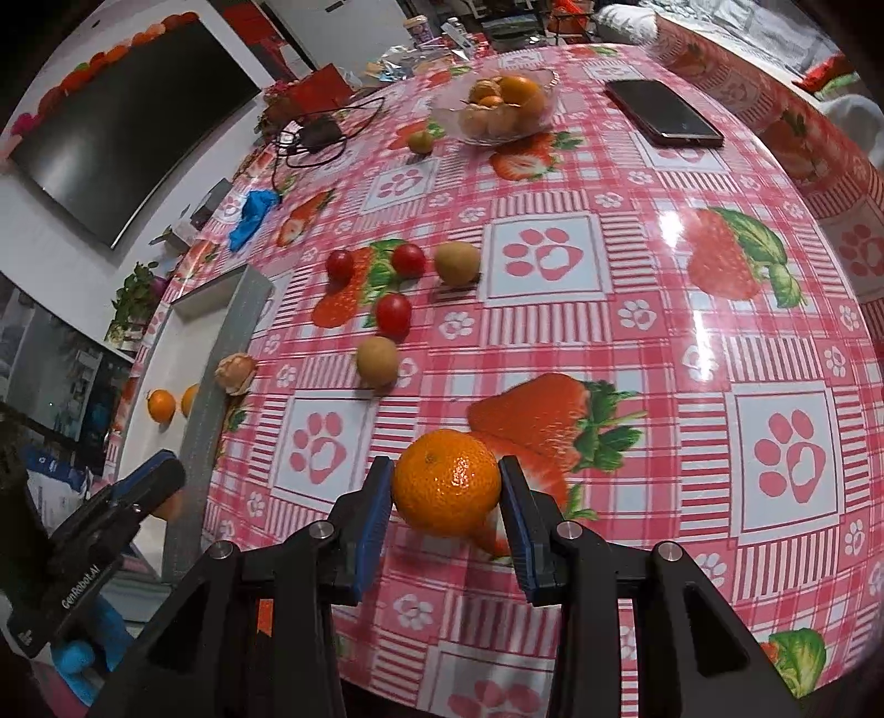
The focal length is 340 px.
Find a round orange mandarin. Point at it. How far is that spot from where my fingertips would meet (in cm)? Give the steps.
Where the fingertips would meet: pixel (448, 471), depth ≈ 12.9 cm
Round orange mandarin: pixel (446, 482), depth ≈ 9.7 cm
Forward = object depth − fingertip depth = 9.7 − 12.9 = -3.2 cm
Right of the fingertips ≈ -0.1 cm
Down from the fingertips ≈ -0.6 cm
Total distance = √(forward² + right² + down²) = √((-3.2)² + (-0.1)² + (-0.6)²) = 3.3 cm
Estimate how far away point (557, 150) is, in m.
0.22
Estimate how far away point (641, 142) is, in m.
0.20
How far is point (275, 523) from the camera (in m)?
0.18
